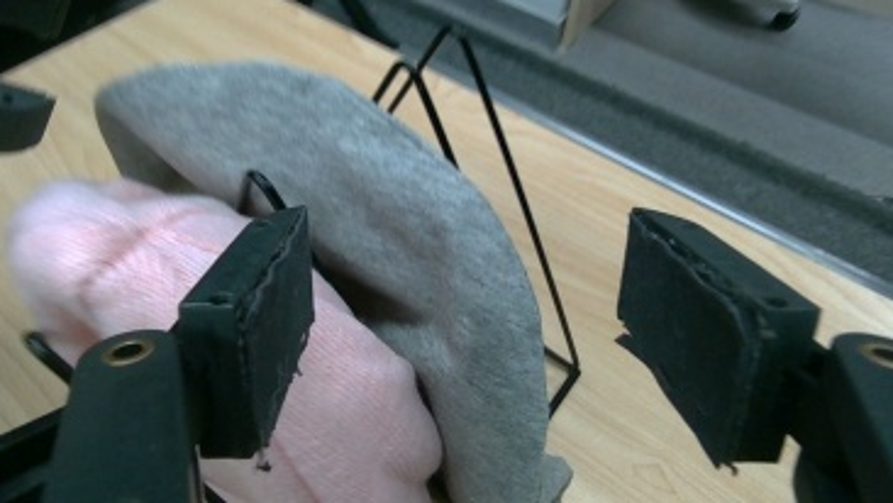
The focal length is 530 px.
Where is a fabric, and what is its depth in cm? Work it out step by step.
Location: (201, 123)
Edges: (184, 66), (546, 426)
Size in pixels = √((546 - 184)² + (426 - 66)²) = 511 px
Real size ≈ 15.6 cm
Depth = focal length · real size / size in pixels = 530 · 15.6 / 511 = 16.2 cm
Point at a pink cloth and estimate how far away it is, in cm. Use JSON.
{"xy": [115, 242], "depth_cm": 10.9}
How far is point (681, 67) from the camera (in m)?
1.39
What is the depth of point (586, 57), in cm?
141.6
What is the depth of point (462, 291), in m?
0.15
